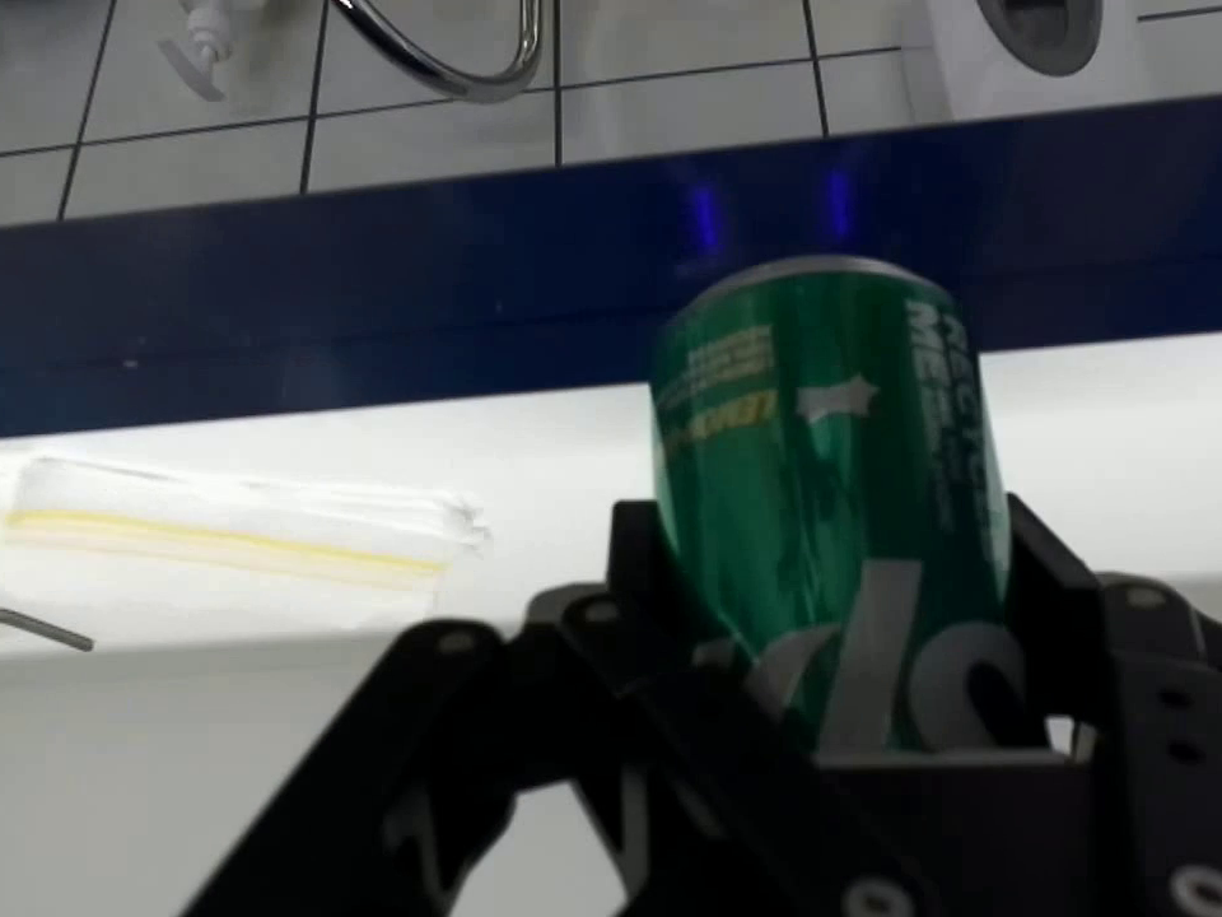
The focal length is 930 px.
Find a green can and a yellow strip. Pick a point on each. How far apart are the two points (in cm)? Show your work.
Green can: at (831, 492), depth ≈ 13.1 cm
Yellow strip: at (40, 517), depth ≈ 30.4 cm
Offset in the image plane ≈ 22.5 cm
Depth offset = 30.4 − 13.1 = 17.3 cm
Distance = √(offset in the image plane² + depth offset²) = √(22.5² + 17.3²) = 28.4 cm
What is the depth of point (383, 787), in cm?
9.2
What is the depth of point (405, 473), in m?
0.288
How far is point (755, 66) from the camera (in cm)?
72.4
